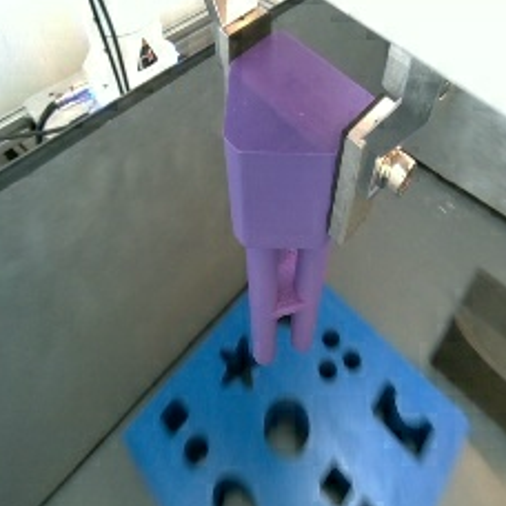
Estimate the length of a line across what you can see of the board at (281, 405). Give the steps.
Physical size ≈ 29.1 cm
Edge pixels: (145, 405), (453, 405)
Size in the image = 453 - 145 = 308 px
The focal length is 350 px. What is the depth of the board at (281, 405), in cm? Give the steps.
Distance = focal length × physical size / size in the image = 350 × 29.1 / 308 = 33.1 cm
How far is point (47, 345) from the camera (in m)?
0.33
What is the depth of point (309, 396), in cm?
33.1
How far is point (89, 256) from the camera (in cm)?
35.4
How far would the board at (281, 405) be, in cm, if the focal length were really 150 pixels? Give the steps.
Distance = focal length × physical size / size in the image = 150 × 29.1 / 308 = 14.2 cm
